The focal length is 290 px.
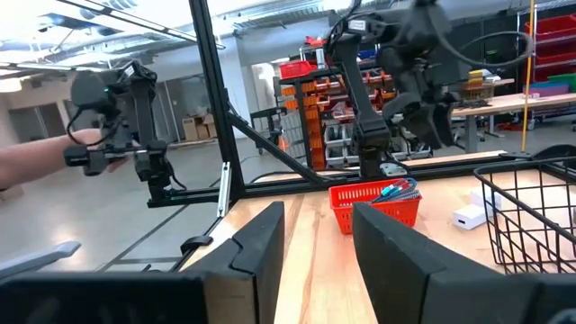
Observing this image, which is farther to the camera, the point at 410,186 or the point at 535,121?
the point at 535,121

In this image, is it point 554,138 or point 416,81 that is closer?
point 416,81

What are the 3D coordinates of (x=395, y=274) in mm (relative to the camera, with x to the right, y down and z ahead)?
(26, 27, 71)

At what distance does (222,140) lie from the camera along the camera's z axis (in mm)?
734

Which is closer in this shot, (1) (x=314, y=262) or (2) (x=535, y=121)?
(1) (x=314, y=262)

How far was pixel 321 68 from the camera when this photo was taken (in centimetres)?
253.8

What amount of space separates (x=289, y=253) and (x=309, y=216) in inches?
5.37

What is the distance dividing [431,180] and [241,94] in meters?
4.426

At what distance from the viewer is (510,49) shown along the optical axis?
10.675ft

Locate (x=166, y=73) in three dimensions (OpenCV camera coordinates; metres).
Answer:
(-1.971, -1.431, 4.652)

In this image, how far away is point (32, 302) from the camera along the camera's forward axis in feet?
0.120

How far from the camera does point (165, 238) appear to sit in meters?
2.345

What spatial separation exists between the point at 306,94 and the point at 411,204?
223.0 centimetres

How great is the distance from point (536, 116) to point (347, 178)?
12.078 feet

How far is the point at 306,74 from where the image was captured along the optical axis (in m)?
2.516

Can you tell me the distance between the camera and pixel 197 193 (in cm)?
82.3

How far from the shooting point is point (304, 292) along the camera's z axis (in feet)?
1.284
